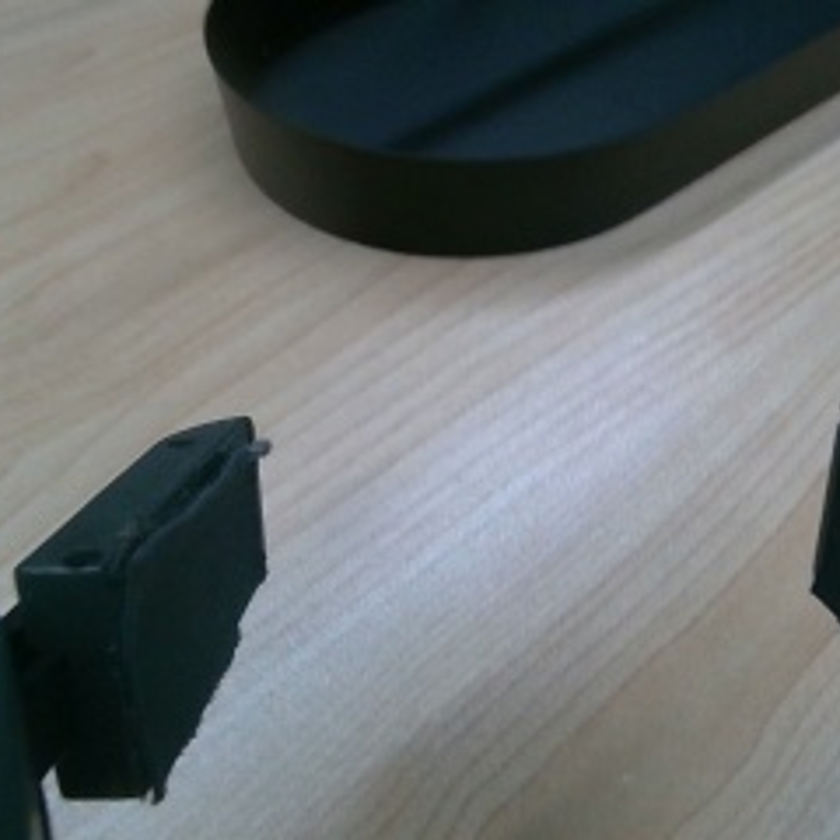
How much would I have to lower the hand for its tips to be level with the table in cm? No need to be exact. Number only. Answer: 4
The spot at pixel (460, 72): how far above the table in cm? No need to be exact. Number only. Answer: 0
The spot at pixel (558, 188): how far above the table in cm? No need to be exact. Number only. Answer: 2
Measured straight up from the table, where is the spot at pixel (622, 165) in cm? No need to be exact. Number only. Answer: 2
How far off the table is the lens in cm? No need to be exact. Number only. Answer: 14
